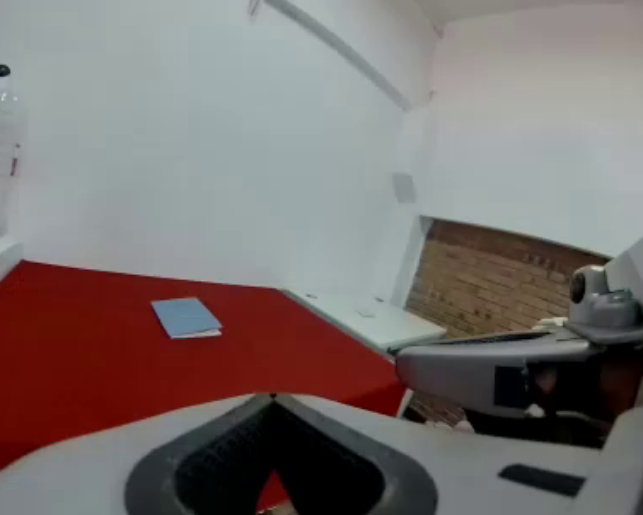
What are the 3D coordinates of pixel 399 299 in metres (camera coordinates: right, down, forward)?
(0.601, 0.312, 1.951)

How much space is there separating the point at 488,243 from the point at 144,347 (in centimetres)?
196.0

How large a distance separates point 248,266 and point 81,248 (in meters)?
0.737

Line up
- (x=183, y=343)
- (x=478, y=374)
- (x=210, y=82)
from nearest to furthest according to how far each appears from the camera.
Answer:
(x=478, y=374), (x=183, y=343), (x=210, y=82)

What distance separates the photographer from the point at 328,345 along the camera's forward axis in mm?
827

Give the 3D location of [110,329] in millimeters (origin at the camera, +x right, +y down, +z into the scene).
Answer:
(-487, 169, 459)

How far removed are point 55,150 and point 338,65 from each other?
4.723 ft

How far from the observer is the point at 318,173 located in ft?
4.487

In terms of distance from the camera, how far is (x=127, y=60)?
652 mm

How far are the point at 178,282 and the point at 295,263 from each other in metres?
0.645

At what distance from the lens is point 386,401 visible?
0.700 m

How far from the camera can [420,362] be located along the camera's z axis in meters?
0.130

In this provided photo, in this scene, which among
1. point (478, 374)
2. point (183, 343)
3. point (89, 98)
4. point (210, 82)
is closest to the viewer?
point (478, 374)

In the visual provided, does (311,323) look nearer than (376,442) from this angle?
No

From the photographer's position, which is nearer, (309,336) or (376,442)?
(376,442)

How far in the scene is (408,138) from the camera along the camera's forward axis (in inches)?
69.69

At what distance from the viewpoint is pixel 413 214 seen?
1.851 meters

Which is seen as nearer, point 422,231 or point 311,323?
point 311,323

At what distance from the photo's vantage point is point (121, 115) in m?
0.698

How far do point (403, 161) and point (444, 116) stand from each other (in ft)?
1.632

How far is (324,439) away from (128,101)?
1.136m

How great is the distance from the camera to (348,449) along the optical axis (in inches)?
2.42

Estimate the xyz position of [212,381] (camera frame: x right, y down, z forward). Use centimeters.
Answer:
(-21.3, 25.2, 45.2)
